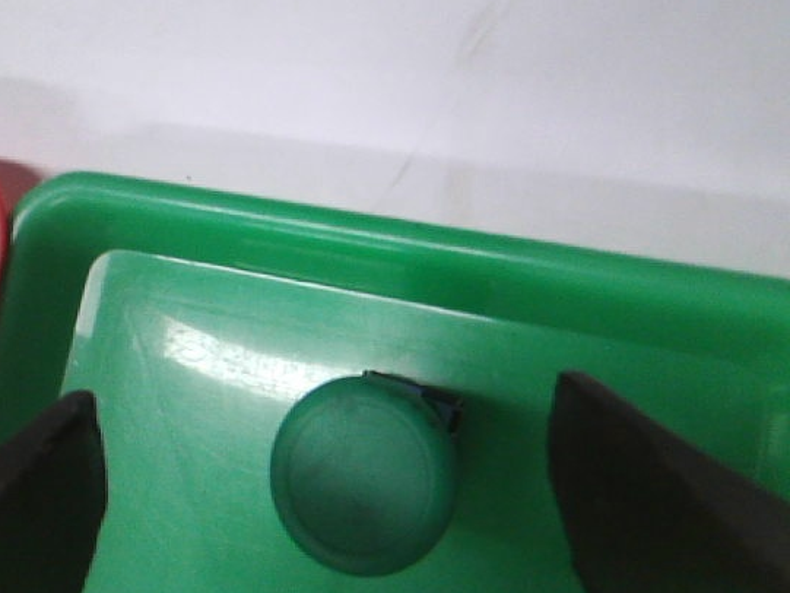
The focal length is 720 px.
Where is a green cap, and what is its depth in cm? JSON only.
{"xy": [367, 473], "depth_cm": 14.5}
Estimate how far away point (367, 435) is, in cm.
14.6
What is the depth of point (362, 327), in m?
0.227
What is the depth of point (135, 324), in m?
0.245
